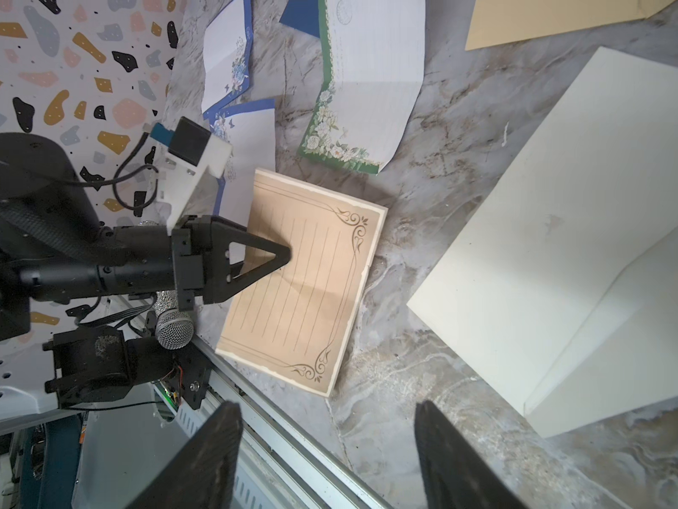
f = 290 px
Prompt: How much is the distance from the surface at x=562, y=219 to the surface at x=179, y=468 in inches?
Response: 9.7 inches

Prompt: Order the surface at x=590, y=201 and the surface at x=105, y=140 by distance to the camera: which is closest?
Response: the surface at x=590, y=201

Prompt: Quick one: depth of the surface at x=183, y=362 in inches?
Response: 16.8 inches

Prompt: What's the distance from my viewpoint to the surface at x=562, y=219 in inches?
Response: 8.0 inches

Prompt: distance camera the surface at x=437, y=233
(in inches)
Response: 9.9 inches

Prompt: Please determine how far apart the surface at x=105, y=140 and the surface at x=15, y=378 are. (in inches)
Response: 18.0 inches

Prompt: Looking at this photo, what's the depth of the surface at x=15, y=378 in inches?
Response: 11.5 inches

